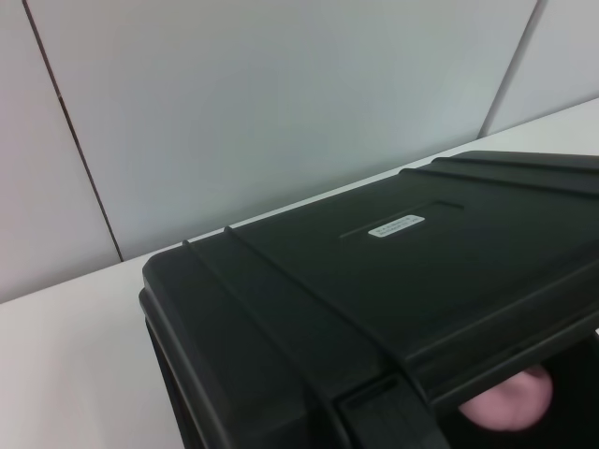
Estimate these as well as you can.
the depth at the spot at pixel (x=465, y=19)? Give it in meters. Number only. 0.479
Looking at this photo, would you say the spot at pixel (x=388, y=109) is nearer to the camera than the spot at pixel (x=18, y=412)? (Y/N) N
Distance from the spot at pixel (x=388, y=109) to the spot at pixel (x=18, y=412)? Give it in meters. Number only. 0.383
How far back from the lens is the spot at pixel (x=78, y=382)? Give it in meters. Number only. 0.425
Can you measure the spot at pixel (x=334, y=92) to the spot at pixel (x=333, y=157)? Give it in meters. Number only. 0.077
